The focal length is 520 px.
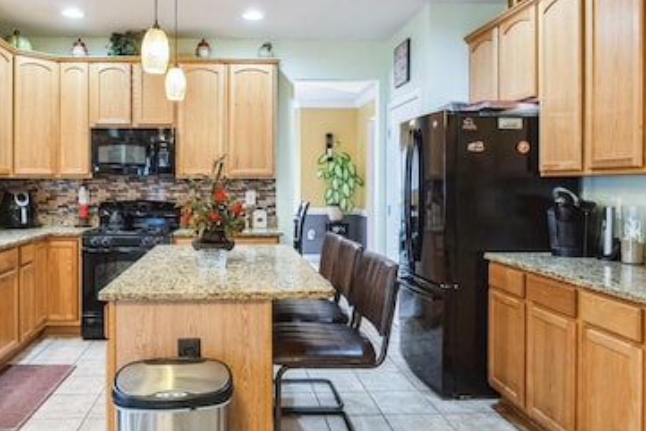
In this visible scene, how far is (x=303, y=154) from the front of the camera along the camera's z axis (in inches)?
336

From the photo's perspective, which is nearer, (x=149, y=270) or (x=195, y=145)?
(x=149, y=270)

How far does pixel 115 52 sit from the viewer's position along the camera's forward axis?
434cm

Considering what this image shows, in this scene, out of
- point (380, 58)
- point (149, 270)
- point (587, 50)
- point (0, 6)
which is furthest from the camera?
point (380, 58)

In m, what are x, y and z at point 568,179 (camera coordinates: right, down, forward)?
(1.43, -0.23, 3.35)

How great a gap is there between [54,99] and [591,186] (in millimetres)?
4054

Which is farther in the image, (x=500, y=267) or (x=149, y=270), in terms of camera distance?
(x=500, y=267)

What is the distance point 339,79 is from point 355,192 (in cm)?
350

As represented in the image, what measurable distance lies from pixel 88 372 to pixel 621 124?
3.40 m

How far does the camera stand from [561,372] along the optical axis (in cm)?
263

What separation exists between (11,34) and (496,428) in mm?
4693

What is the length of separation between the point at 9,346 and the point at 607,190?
3.85 meters

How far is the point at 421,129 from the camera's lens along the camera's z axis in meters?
3.41

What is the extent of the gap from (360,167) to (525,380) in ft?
19.0

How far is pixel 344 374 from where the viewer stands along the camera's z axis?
3.69 meters

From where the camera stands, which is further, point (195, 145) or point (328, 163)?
point (328, 163)

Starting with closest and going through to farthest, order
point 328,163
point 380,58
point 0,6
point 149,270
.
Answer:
point 149,270 < point 0,6 < point 380,58 < point 328,163

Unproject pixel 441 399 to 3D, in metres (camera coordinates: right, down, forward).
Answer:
(0.67, 1.07, 3.32)

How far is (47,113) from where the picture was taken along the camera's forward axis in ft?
13.7

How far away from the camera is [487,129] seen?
10.4 ft

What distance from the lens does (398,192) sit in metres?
4.60

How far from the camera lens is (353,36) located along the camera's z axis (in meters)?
4.83

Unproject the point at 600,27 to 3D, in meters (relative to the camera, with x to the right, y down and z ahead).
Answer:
(1.31, -0.92, 2.67)
